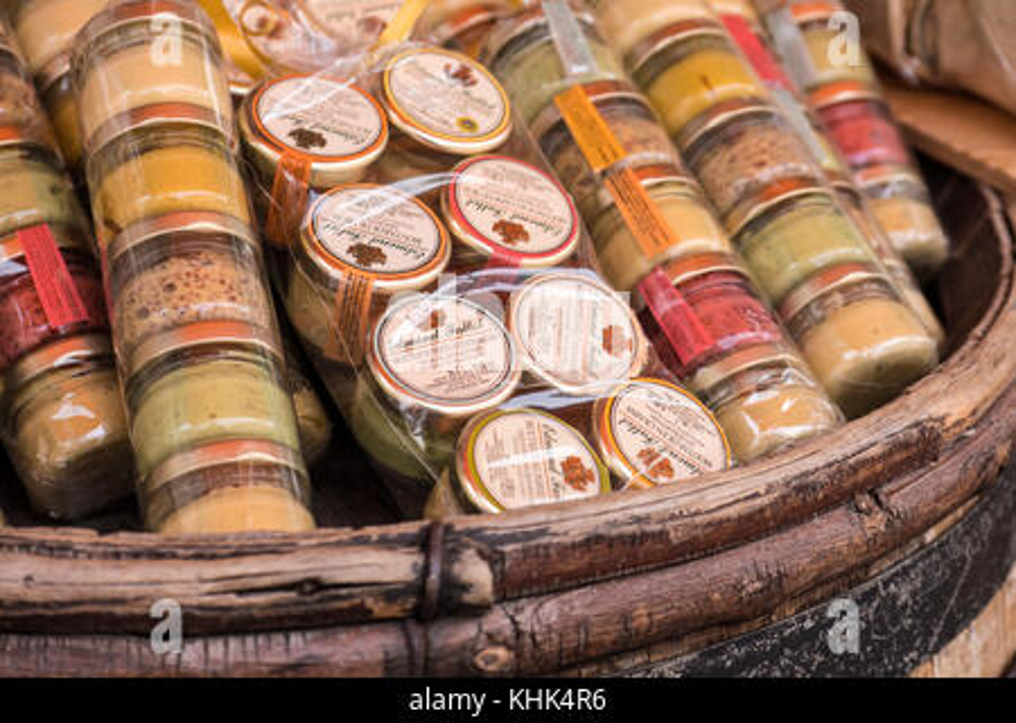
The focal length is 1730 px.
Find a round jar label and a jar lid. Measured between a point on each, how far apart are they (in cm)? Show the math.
Round jar label: pixel (443, 353), depth ~ 59.6 cm
Jar lid: pixel (224, 457), depth ~ 56.5 cm
Difference across the image ~ 7.8 cm
Depth difference = 59.6 - 56.5 = 3.1 cm
Straight-line distance = sqrt(difference across the image**2 + depth difference**2) = sqrt(7.8**2 + 3.1**2) = 8.4 cm
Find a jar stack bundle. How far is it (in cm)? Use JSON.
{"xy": [461, 294], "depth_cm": 61.9}
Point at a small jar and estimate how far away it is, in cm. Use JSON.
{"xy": [430, 385], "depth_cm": 58.8}
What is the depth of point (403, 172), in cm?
65.7
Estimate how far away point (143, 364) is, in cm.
58.2
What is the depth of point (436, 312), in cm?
60.4
